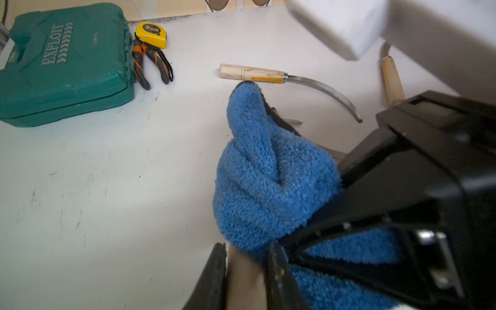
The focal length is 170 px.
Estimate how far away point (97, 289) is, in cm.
19.7
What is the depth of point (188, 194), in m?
0.25
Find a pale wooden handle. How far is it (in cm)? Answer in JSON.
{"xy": [230, 71], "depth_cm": 34.2}
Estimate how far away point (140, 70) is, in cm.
32.7
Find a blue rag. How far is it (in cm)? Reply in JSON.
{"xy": [279, 178], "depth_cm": 8.7}
